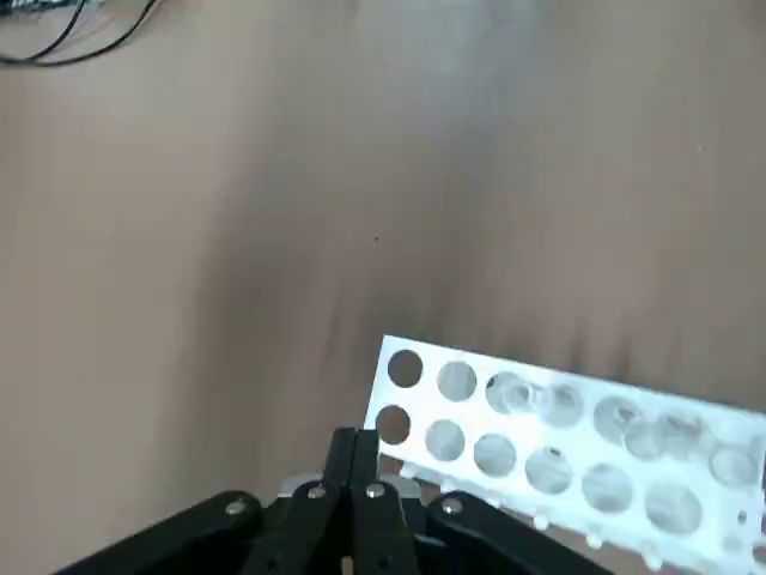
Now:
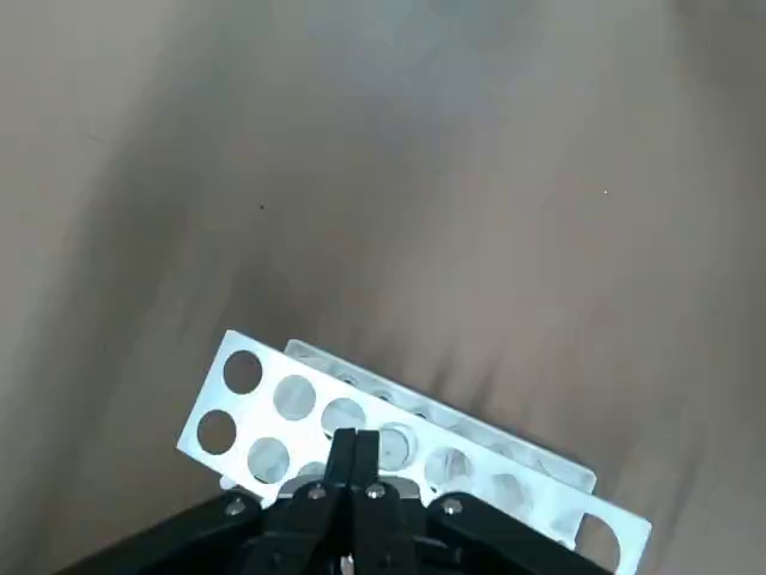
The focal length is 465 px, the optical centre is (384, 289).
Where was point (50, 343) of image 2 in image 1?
[219, 390]
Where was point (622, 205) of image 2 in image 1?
[724, 155]
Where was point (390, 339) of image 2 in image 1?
[520, 328]
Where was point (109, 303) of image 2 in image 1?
[261, 347]
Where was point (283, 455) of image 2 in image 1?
[456, 433]
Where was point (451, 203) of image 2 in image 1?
[550, 193]
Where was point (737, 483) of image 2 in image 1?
out of view
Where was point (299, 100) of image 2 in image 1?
[390, 138]
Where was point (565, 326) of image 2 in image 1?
[693, 281]
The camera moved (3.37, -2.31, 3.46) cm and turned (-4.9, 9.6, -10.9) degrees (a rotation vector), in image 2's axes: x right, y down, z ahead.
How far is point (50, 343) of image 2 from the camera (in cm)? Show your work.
In image 1: (219, 390)
Lens distortion: small
Corrected for the turn = (219, 390) rotated by (4.9, -9.6, 10.9) degrees = (114, 313)
Shift in x = 114 - 50 = 64 px
Pixels from centre = 114 - 384 = -270 px
Depth = (focal length · move right - pixels from centre · move ahead) / shift = (465 · 3.37 - (-270) · 3.46) / 64 = (1567.05 - (-934.2)) / 64 = 2501.25 / 64 = 39.1 cm
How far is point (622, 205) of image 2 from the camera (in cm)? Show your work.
In image 1: (724, 155)
Lens distortion: small
Corrected for the turn = (724, 155) rotated by (4.9, -9.6, 10.9) degrees = (643, 182)
Shift in y = 182 - 205 = -23 px
Pixels from centre = 182 - 289 = -107 px
Depth = (focal length · move down - pixels from centre · move ahead) / shift = (465 · (-2.31) - (-107) · 3.46) / (-23) = (-1074.15 - (-370.22)) / (-23) = -703.93 / (-23) = 30.6 cm
